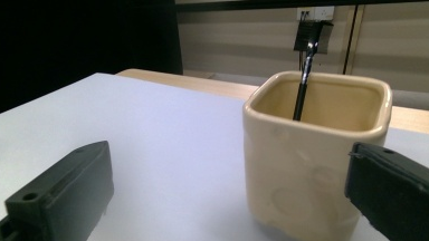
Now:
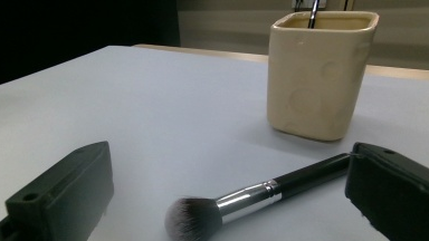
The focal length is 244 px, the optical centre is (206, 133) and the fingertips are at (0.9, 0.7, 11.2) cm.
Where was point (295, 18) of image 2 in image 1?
[282, 80]
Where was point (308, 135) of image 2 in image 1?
[298, 238]
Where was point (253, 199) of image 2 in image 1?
out of view
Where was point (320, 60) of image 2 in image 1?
[307, 162]
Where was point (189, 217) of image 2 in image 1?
out of view
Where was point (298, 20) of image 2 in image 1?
[286, 82]
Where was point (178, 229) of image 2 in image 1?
out of view
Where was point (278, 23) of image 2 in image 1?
[255, 101]
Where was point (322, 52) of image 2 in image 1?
[310, 154]
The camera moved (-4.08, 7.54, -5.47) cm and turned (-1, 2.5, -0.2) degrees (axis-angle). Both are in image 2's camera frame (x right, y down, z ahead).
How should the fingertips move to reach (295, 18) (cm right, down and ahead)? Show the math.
Same point in image 1: (282, 80)
Lens distortion: small
Without the rotation = (282, 80) rotated by (1, -2.5, 0.2) degrees = (271, 76)
Shift in y = 76 - 18 = 58 px
Pixels from centre = 76 - 133 = -57 px
Depth = (focal length · move down - pixels from centre · move ahead) / shift = (244 · 7.54 - (-57) · (-5.47)) / 58 = (1839.76 - 311.79) / 58 = 1527.97 / 58 = 26.3 cm
Right of the camera ≈ 9.8 cm
Down from the camera ≈ -12.6 cm
Offset = (right, down, depth) - fingertips = (9.8, -12.6, 26.3) - (0.9, 0.7, 11.2) = (8.9, -13.3, 15.1) cm
Between the fingers? no
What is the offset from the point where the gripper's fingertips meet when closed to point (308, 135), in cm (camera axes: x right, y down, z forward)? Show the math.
Same point in image 1: (298, 238)
Lens distortion: small
Without the rotation = (298, 238) rotated by (1, -2.5, 0.2) degrees = (285, 232)
Shift in y = 232 - 135 = 97 px
Pixels from centre = 232 - 133 = 99 px
Depth = (focal length · move down - pixels from centre · move ahead) / shift = (244 · 7.54 - 99 · (-5.47)) / 97 = (1839.76 - (-541.53)) / 97 = 2381.29 / 97 = 24.5 cm
Right of the camera ≈ 10.4 cm
Down from the camera ≈ 0.2 cm
Offset = (right, down, depth) - fingertips = (10.4, 0.2, 24.5) - (0.9, 0.7, 11.2) = (9.5, -0.5, 13.3) cm
Between the fingers? no
